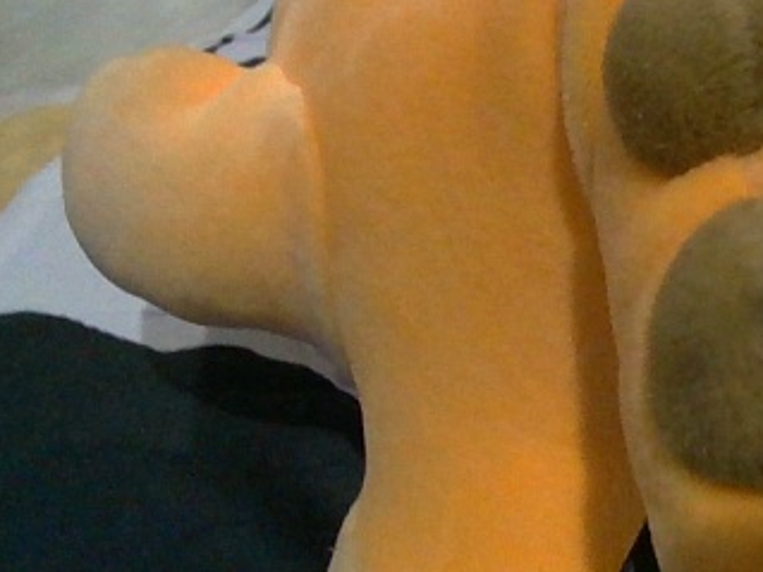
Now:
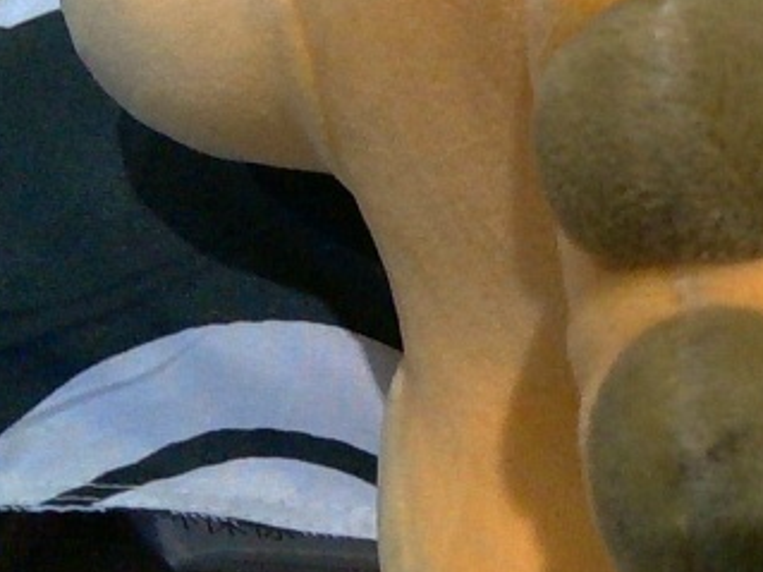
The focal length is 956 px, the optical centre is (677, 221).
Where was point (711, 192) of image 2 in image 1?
moved
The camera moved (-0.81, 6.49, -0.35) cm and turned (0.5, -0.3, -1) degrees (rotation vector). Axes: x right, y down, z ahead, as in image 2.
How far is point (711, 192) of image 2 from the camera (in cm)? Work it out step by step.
In image 1: it moved, so can't triangulate
Depth by eye ≈ 6.0 cm
